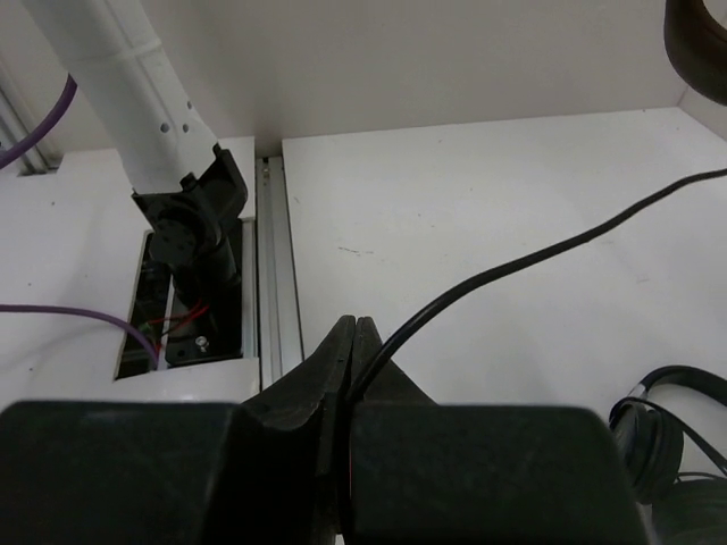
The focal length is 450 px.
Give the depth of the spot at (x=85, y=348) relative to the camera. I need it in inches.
16.6 in
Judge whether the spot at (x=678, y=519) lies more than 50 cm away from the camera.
No
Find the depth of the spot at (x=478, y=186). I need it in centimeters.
60.8 cm
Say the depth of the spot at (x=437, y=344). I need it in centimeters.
43.1 cm
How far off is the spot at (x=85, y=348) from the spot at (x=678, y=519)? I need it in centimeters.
49.8 cm
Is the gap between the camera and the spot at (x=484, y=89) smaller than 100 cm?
Yes
